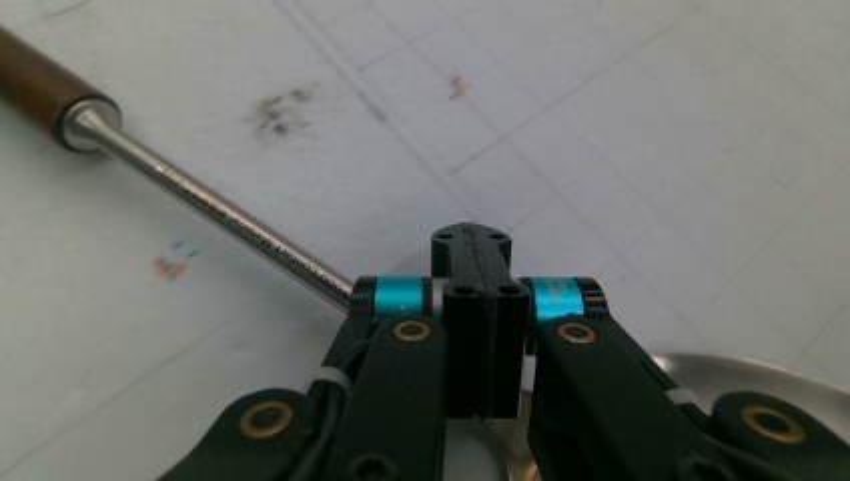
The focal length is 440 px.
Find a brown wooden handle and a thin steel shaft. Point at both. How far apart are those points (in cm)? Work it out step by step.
Brown wooden handle: pixel (43, 89), depth ≈ 11.6 cm
Thin steel shaft: pixel (89, 125), depth ≈ 11.8 cm
Difference in the image plane ≈ 1.4 cm
Depth difference = 11.8 - 11.6 = 0.2 cm
Straight-line distance = √(difference in the image plane² + depth difference²) = √(1.4² + 0.2²) = 1.4 cm
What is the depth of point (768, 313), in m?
0.118
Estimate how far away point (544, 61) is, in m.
0.149
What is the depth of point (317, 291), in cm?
10.9
